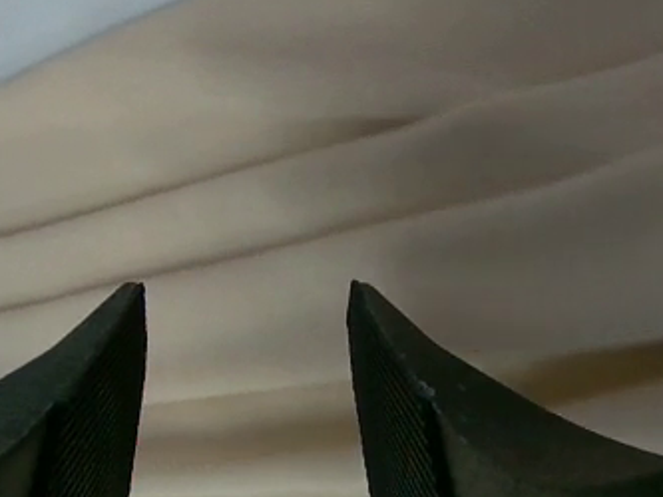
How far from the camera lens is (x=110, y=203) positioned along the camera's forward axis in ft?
0.674

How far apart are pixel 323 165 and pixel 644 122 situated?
64mm

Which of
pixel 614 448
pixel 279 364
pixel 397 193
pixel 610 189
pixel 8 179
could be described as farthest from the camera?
pixel 8 179

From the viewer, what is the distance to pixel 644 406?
14.8 centimetres

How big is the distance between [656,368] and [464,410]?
0.228 ft

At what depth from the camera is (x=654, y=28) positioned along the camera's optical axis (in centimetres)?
13.2

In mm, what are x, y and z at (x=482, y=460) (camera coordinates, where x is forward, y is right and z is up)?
(72, 13, -19)

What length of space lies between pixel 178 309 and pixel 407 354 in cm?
10.3

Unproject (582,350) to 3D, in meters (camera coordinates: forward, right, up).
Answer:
(0.151, 0.046, -0.019)

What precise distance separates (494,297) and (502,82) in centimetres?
4.2

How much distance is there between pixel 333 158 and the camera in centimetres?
16.7

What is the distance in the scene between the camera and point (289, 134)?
17.3cm

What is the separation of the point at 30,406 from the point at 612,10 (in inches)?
4.37

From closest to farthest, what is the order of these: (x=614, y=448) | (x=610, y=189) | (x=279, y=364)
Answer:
(x=614, y=448)
(x=610, y=189)
(x=279, y=364)

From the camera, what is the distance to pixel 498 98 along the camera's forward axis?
5.76 inches

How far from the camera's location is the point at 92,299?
21.4 cm

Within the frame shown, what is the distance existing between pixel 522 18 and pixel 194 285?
0.101 m

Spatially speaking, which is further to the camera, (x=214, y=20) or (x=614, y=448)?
(x=214, y=20)

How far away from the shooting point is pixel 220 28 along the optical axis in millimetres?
175

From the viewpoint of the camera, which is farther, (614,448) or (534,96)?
(534,96)

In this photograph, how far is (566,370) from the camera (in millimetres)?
153

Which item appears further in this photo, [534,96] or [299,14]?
[299,14]

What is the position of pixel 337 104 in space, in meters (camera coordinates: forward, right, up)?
(0.165, 0.001, 0.031)
